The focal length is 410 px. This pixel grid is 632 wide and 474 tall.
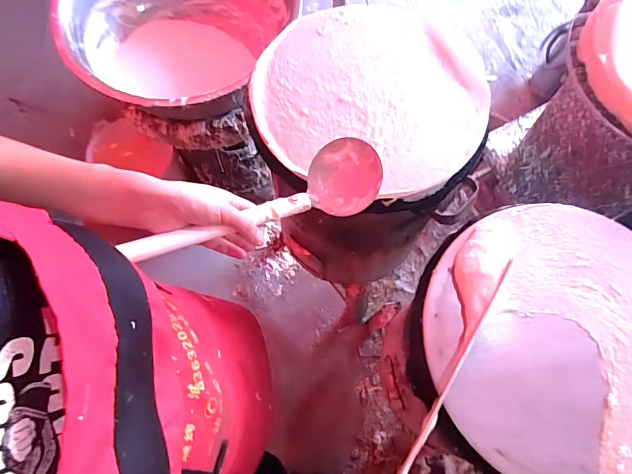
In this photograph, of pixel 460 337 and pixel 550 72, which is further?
pixel 550 72

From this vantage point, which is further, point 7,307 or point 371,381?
point 371,381

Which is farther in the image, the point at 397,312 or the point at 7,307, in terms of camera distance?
the point at 397,312

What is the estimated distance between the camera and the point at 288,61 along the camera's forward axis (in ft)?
2.28

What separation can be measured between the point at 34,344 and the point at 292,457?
4.030 ft

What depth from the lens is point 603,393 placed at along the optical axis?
50.3cm

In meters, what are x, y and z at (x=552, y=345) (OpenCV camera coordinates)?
(0.306, 0.140, 0.527)

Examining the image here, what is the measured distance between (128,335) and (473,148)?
559mm

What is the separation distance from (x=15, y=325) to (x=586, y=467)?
58.5 centimetres

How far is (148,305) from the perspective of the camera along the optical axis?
32.6cm

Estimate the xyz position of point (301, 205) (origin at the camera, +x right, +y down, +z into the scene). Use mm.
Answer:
(-17, -37, 488)

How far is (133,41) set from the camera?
1.08 meters

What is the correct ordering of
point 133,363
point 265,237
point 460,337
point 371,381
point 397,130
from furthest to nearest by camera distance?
1. point 265,237
2. point 371,381
3. point 397,130
4. point 460,337
5. point 133,363

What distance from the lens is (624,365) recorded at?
51.3cm

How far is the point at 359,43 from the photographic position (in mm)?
711

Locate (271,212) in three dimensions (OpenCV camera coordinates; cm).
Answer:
(-5.0, -2.7, 46.6)

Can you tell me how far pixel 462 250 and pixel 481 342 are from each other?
0.403 ft

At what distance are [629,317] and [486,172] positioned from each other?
0.98 metres

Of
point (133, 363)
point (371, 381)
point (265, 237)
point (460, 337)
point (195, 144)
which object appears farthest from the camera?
point (265, 237)

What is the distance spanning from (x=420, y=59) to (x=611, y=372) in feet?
1.79

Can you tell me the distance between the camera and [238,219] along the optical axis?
424 mm

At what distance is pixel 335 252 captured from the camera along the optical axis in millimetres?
886

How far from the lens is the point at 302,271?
1.45 metres
